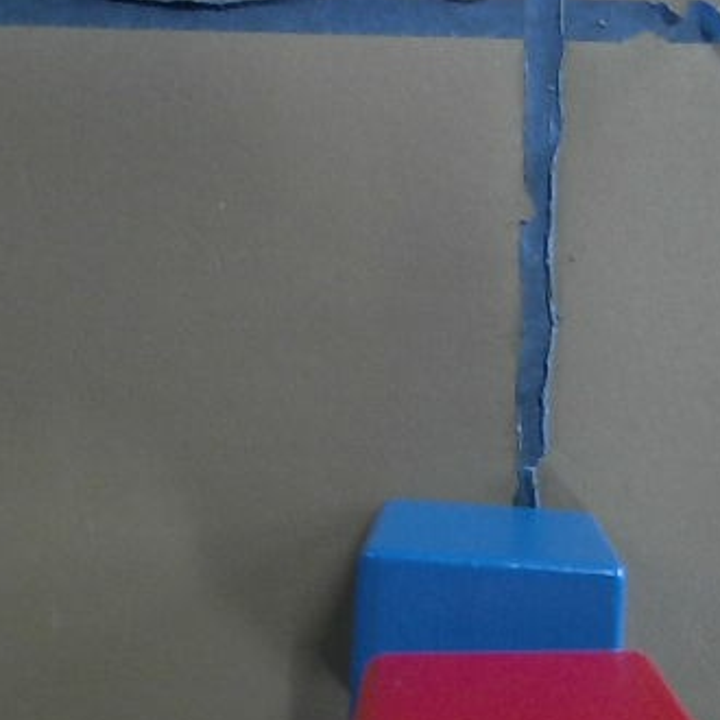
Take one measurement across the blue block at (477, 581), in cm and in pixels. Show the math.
True size ≈ 5.1 cm
Endpoints: (355, 608), (615, 551)
Size in the image = √((615 - 355)² + (608 - 551)²) = 266 px
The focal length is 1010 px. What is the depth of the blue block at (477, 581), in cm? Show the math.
Distance from the camera = focal length · true size / size in the image = 1010 · 5.1 / 266 = 19.4 cm
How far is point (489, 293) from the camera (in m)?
0.236
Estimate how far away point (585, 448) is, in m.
0.236
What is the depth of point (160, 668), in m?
0.234
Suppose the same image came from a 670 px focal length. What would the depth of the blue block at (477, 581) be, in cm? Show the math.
Distance from the camera = focal length · true size / size in the image = 670 · 5.1 / 266 = 12.8 cm
